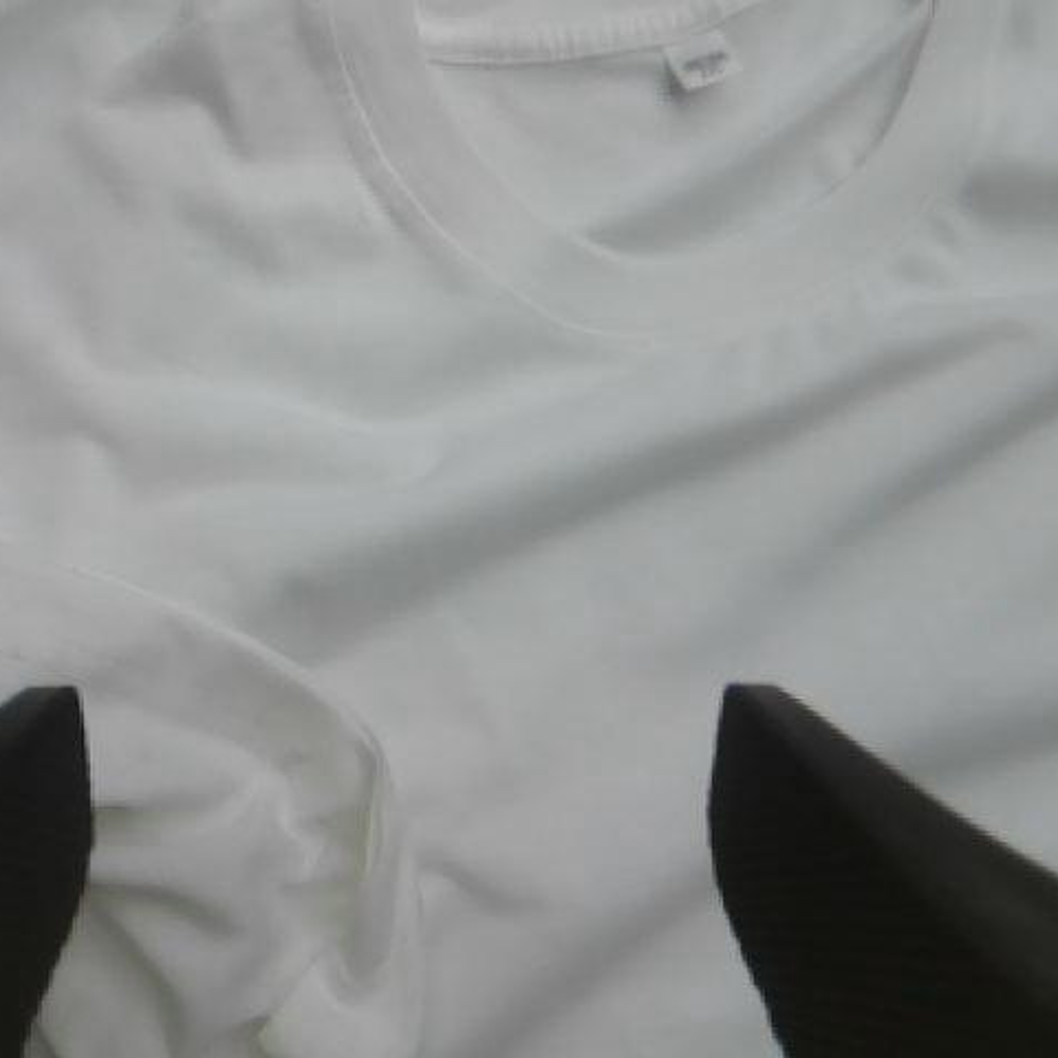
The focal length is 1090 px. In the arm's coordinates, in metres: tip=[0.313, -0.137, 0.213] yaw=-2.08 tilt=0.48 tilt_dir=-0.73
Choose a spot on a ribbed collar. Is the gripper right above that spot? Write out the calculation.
Ribbed collar: at (585, 298)
Where the gripper would land: (341, 675)
Offset right in the picture: about 0.060 m
Offset up in the picture: about 0.089 m
Picture right, in the arm's axes = (cos(yaw), sin(yaw)) = (cos(-2.08), sin(-2.08)) = (-0.487, -0.873)
Picture up, in the arm's axes = (-sin(yaw), cos(yaw)) = (0.873, -0.487)
Move = offset right * picture right + offset up * picture up = 0.060 * (-0.487, -0.873) + 0.089 * (0.873, -0.487) = (0.048, -0.096) m
Target = tip + move = (0.313, -0.137) + (0.048, -0.096) = (0.361, -0.233) m
Distance to move = sqrt(0.048^2 + (-0.096)^2) = 0.107 m
Lined up (within 0.02 m)? 0.107 >= 0.02, so no
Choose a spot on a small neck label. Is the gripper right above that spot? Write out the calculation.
Small neck label: at (699, 58)
Where the gripper would land: (341, 675)
Offset right in the picture: about 0.092 m
Offset up in the picture: about 0.150 m
Picture right, in the arm's axes = (cos(yaw), sin(yaw)) = (cos(-2.08), sin(-2.08)) = (-0.487, -0.873)
Picture up, in the arm's axes = (-sin(yaw), cos(yaw)) = (0.873, -0.487)
Move = offset right * picture right + offset up * picture up = 0.092 * (-0.487, -0.873) + 0.150 * (0.873, -0.487) = (0.086, -0.153) m
Target = tip + move = (0.313, -0.137) + (0.086, -0.153) = (0.399, -0.290) m
Distance to move = sqrt(0.086^2 + (-0.153)^2) = 0.176 m
Lined up (within 0.02 m)? 0.176 >= 0.02, so no
